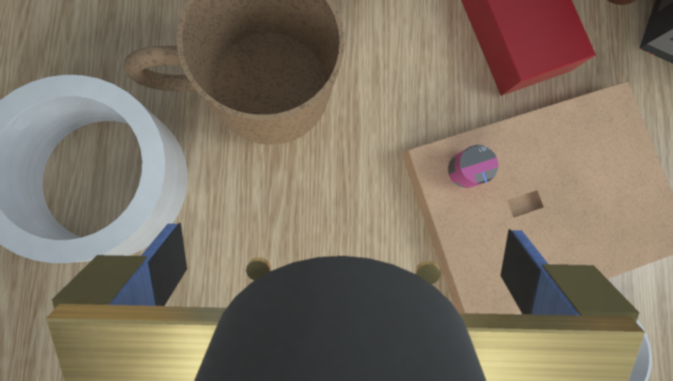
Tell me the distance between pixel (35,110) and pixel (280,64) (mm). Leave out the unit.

142

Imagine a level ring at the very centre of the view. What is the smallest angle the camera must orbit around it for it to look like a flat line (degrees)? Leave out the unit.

82

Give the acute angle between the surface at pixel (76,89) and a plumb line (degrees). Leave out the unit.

90

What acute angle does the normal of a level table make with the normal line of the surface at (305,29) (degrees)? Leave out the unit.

87

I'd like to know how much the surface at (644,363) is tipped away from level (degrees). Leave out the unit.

69

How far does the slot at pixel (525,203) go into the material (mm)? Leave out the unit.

6

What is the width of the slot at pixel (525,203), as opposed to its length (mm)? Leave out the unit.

12

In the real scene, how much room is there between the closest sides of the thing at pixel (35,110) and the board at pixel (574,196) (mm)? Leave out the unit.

140

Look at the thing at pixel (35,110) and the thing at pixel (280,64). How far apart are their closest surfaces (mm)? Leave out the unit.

8

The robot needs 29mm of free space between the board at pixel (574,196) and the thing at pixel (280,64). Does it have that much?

yes

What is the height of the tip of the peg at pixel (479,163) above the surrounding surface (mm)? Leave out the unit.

21

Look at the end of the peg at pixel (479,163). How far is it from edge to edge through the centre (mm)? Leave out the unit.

23

